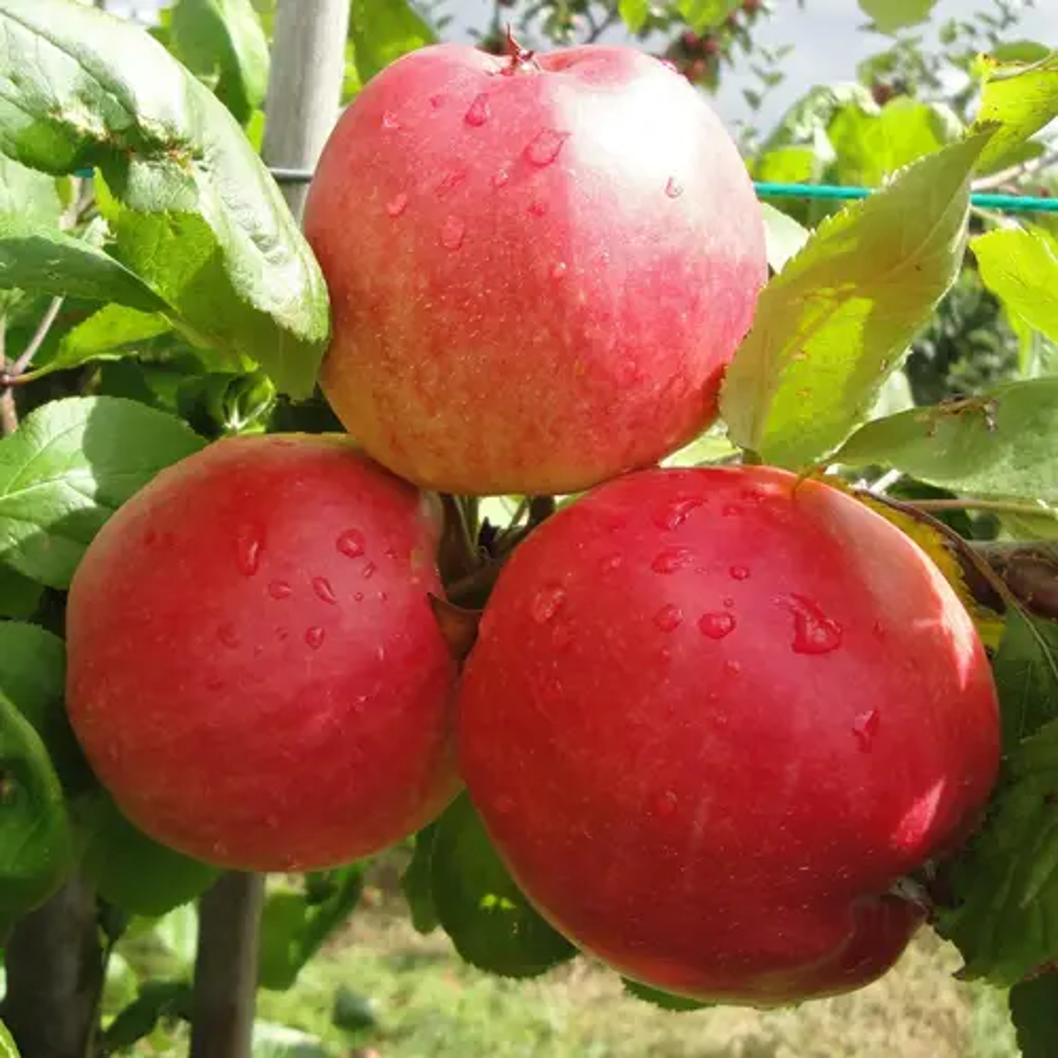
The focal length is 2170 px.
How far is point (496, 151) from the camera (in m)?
0.34
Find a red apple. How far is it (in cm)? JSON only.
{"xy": [728, 731], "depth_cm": 31.8}
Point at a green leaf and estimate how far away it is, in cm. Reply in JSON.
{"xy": [849, 309], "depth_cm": 33.2}
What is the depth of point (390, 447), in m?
0.35
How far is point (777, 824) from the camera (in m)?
0.32
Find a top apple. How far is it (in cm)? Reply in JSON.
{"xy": [530, 265], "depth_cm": 33.6}
